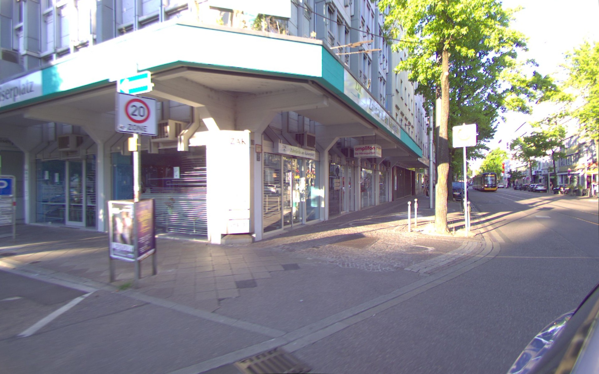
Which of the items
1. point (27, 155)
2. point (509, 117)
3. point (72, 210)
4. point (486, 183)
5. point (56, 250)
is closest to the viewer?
point (56, 250)

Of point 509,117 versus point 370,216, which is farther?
point 509,117

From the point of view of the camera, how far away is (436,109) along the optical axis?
975 inches

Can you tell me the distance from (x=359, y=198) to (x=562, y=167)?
67.4 m

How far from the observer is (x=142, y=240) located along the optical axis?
792cm

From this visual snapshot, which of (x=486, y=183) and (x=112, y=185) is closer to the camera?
(x=112, y=185)

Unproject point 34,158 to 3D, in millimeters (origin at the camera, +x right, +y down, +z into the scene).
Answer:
(-9961, -921, 11820)

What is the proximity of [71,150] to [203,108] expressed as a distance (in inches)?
263

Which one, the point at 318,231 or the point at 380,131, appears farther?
the point at 380,131

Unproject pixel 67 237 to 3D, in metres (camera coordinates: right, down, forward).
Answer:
(-6.38, 1.45, 8.68)

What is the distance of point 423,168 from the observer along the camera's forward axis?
141ft

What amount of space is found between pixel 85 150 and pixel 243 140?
6.37 metres

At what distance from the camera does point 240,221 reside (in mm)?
7445

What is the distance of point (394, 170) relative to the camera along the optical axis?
81.3 ft

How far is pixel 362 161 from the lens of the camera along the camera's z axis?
17.1m

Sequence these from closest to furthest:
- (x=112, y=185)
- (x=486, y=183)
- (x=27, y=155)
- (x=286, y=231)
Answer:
1. (x=286, y=231)
2. (x=112, y=185)
3. (x=27, y=155)
4. (x=486, y=183)

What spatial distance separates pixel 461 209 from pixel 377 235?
1148 centimetres

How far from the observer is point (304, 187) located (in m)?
12.2

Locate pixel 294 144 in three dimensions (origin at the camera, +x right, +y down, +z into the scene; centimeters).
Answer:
(-5, -119, 984)

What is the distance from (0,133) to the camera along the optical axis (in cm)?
1102

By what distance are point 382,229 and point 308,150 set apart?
343 cm

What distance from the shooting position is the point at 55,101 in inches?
289

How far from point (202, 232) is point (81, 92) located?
4232mm
